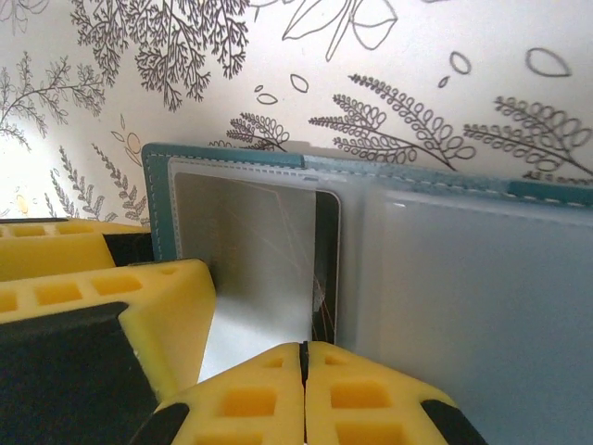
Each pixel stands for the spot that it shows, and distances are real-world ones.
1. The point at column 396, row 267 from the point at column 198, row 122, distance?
approx. 7 centimeters
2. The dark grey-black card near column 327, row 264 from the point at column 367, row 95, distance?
approx. 4 centimeters
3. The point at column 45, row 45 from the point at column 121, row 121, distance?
approx. 5 centimeters
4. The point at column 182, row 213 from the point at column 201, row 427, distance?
approx. 7 centimeters
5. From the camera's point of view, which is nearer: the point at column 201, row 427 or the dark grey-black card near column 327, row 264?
the point at column 201, row 427
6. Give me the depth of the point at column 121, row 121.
approx. 13 centimeters
